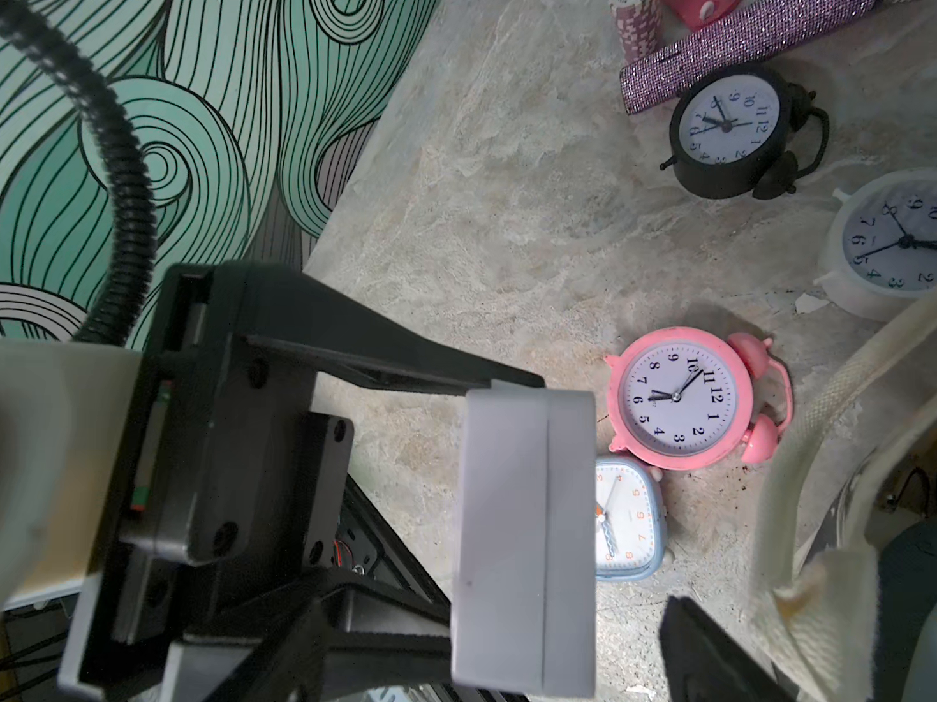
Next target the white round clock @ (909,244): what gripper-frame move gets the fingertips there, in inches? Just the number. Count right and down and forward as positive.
[11, -1, 9]

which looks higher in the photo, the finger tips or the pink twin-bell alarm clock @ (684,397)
the pink twin-bell alarm clock @ (684,397)

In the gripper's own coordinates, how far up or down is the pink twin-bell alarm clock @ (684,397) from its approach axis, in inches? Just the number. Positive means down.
3

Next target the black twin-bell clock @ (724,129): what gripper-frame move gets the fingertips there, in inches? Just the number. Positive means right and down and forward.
[7, -4, 13]

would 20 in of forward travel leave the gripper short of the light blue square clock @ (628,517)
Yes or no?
no

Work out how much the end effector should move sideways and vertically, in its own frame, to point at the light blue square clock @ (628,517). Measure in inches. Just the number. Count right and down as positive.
[5, 6]

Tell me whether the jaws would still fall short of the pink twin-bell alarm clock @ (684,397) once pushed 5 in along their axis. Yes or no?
yes

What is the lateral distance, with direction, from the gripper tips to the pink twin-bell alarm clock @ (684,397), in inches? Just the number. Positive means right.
6

